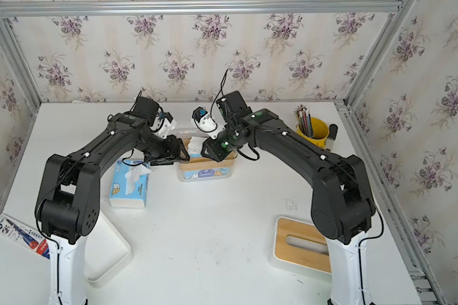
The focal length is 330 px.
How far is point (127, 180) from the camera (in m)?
0.937
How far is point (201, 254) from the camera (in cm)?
87.1
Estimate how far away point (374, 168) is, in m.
1.087
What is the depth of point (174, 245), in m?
0.891
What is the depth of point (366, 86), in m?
1.189
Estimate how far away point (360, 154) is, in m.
1.109
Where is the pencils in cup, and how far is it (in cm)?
(302, 115), 97.0 cm
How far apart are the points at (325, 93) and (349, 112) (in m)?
0.118
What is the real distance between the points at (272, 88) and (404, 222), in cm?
60.1
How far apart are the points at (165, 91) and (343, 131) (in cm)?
65.2
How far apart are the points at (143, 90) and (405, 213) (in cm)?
95.1
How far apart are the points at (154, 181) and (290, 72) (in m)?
0.625
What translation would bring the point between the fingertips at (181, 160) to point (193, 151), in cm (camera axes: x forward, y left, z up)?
3.8, -3.5, 2.5
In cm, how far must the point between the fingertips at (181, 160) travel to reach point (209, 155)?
8.9
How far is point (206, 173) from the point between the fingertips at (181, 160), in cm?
9.1
